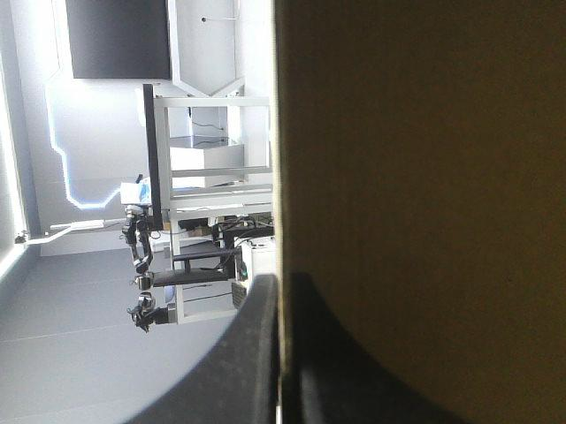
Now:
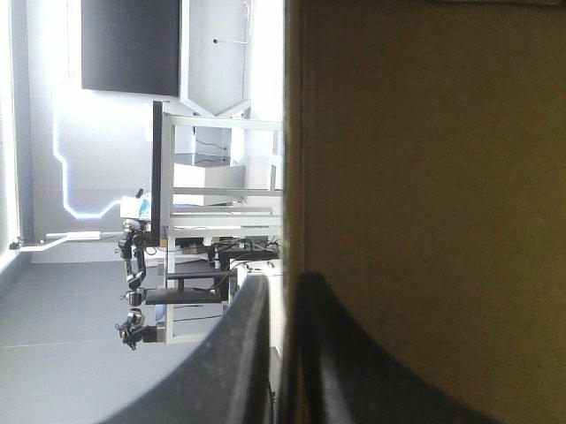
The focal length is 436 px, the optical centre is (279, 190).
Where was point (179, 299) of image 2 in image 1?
[187, 279]
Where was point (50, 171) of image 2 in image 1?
[50, 164]
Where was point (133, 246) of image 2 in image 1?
[137, 232]
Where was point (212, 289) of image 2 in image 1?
[219, 268]
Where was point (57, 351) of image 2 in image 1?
[73, 338]
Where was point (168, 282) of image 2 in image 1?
[175, 264]
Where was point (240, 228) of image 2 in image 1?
[242, 206]
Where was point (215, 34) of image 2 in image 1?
[203, 13]
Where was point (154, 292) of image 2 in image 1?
[162, 275]
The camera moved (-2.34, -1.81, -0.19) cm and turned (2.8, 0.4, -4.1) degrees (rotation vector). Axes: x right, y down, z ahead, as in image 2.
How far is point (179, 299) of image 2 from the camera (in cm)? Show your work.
Match in image 1: (187, 279)
Lens distortion: small
With the camera's turn undone = (187, 279) rotated by (-2.8, -0.4, 4.1) degrees = (176, 295)
Parallax in y = 295 - 299 = -4 px, too small to triangulate
Depth ~ 256.9 cm
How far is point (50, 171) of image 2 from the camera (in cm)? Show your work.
Match in image 1: (50, 164)
Lens distortion: small
With the camera's turn undone = (50, 164) rotated by (-2.8, -0.4, 4.1) degrees = (48, 169)
Parallax in x = 48 - 50 = -2 px, too small to triangulate
Depth ~ 462.6 cm
